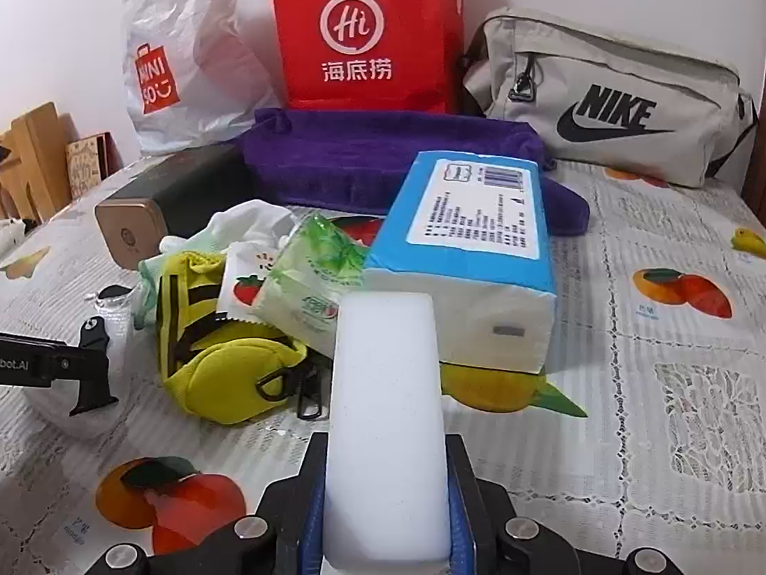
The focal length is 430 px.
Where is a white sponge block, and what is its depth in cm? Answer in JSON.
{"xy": [386, 525], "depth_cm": 8.5}
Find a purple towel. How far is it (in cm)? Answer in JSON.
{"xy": [328, 152], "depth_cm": 46.3}
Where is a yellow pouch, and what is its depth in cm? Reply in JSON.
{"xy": [223, 370], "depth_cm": 17.8}
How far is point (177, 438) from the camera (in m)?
0.190
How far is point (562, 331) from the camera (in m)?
0.233
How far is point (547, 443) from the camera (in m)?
0.177
